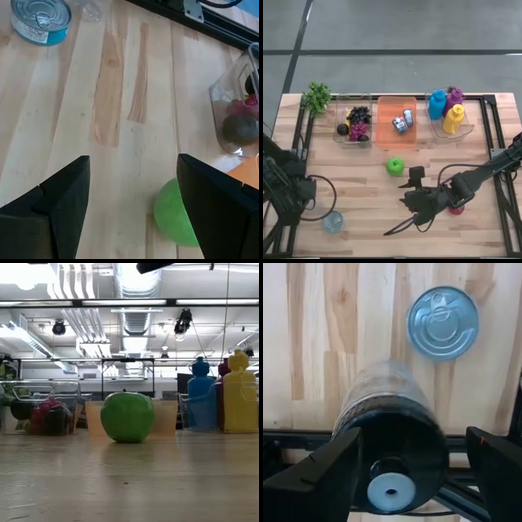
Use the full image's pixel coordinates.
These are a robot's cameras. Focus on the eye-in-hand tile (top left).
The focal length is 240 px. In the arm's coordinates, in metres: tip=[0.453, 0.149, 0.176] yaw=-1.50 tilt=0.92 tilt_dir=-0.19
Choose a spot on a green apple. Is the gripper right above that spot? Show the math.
Green apple: at (173, 214)
Where the gripper would land: (74, 221)
Error right in the picture ≈ 0.098 m
Error up in the picture ≈ 0.004 m
Picture right, in the arm's axes = (cos(yaw), sin(yaw)) = (cos(-1.50), sin(-1.50)) = (0.071, -0.997)
Picture up, in the arm's axes = (-sin(yaw), cos(yaw)) = (0.997, 0.071)
Move = error right · picture right + error up · picture up = 0.098 · (0.071, -0.997) + 0.004 · (0.997, 0.071) = (0.011, -0.097) m
Goal = tip + move = (0.453, 0.149) + (0.011, -0.097) = (0.464, 0.052) m
Length of the move = √(0.011² + (-0.097)²) = 0.098 m
Lined up (within 0.02 m)? 0.098 ≥ 0.02, so no
